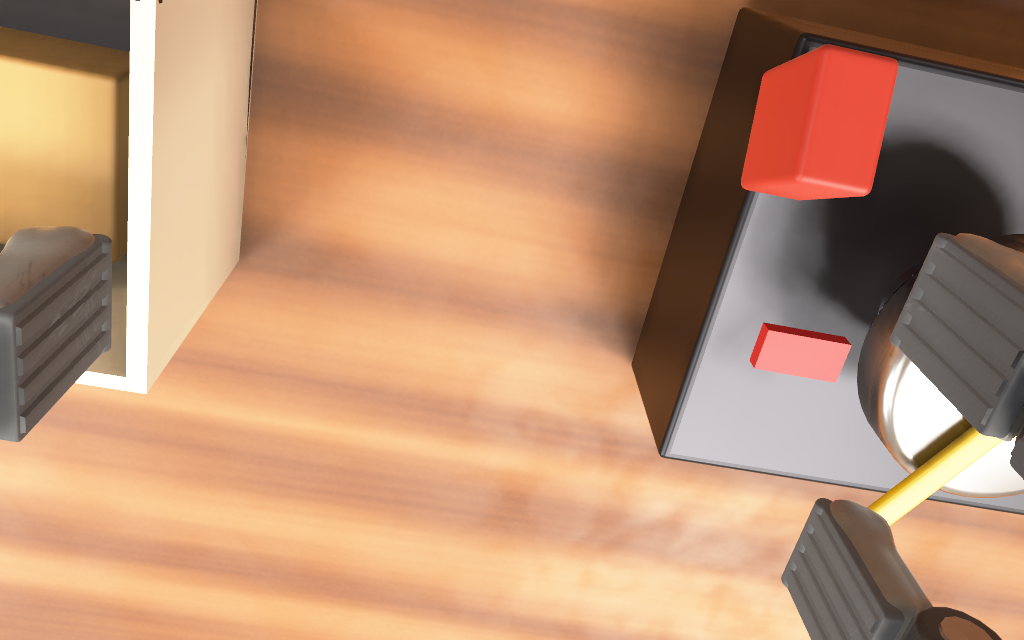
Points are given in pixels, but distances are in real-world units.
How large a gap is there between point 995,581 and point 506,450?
225 millimetres

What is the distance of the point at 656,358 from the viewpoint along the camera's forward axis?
287 mm

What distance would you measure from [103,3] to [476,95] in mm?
115

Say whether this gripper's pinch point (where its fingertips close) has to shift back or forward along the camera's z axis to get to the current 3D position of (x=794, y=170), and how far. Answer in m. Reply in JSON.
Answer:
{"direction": "forward", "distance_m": 0.038}

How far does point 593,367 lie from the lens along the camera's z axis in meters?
0.320

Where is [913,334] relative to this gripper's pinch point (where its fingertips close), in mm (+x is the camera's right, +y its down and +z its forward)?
(67, -4, -9)

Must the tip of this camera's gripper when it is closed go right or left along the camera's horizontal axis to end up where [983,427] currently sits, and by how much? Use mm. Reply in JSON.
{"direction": "right", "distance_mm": 68}

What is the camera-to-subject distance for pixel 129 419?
325mm

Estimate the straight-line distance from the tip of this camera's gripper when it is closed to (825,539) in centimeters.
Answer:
6.8

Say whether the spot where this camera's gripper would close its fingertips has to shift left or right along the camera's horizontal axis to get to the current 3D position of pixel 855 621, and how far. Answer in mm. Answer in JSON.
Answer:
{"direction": "right", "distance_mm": 59}

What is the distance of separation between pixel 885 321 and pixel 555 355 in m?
0.132

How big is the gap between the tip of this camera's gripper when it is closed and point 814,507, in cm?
6.7

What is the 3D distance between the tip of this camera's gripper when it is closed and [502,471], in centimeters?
20.0

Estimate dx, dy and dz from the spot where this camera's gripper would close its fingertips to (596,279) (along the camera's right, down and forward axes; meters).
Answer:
(0.032, -0.021, 0.157)

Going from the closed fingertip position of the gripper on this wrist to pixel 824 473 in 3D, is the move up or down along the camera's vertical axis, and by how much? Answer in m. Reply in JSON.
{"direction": "down", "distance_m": 0.042}

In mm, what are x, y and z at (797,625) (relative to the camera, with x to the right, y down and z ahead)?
(127, 136, 381)

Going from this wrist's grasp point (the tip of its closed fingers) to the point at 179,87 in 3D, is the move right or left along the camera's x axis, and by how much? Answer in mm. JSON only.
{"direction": "left", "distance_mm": 76}

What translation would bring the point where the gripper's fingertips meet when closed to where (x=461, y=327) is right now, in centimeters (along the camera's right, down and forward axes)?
(-1.6, -0.4, 16.4)

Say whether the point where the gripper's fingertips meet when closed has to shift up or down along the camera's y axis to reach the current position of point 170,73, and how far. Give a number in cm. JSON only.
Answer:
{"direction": "up", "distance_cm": 6.2}

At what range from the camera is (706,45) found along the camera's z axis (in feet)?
0.885
